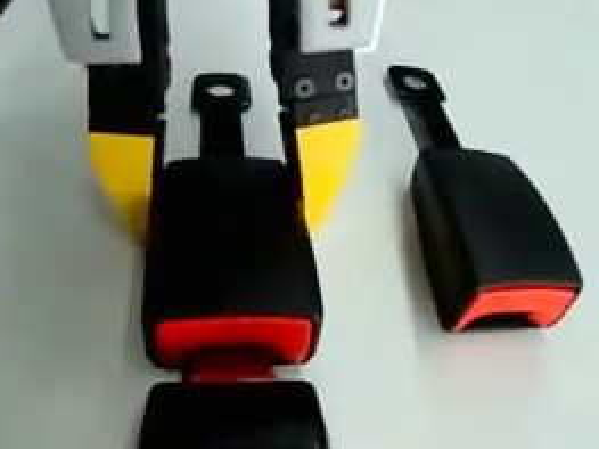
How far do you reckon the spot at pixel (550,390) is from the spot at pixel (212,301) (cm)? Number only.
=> 12.7
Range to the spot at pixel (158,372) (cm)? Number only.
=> 14.4
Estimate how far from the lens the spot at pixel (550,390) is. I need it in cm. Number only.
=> 15.4
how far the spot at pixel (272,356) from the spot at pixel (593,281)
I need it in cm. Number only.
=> 15.2
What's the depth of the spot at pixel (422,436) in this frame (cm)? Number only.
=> 14.0
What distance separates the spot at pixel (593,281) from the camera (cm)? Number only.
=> 18.8
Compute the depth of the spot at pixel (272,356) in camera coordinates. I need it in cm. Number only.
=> 13.7
